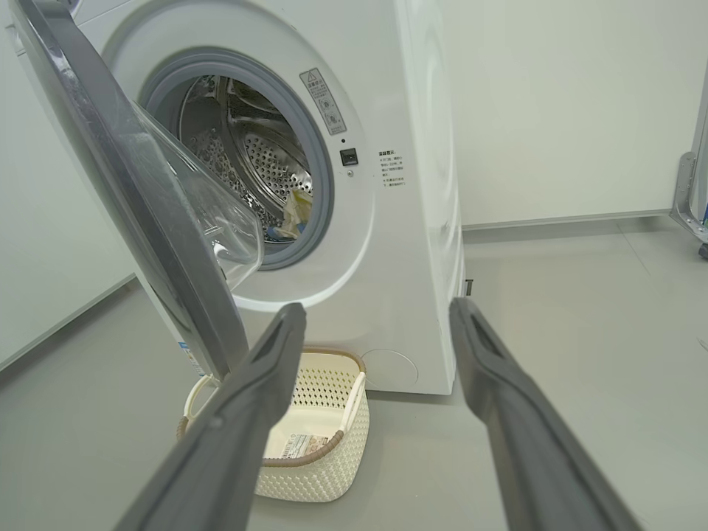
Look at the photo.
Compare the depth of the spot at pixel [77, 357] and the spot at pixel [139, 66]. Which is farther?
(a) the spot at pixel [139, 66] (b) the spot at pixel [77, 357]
b
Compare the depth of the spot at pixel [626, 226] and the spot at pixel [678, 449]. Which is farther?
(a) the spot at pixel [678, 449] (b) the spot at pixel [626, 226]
b
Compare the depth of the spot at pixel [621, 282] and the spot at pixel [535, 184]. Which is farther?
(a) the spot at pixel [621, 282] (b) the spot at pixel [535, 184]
b
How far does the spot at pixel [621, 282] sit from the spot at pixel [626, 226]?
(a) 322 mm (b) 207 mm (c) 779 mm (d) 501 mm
a
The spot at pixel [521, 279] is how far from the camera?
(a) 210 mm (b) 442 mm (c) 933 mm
c
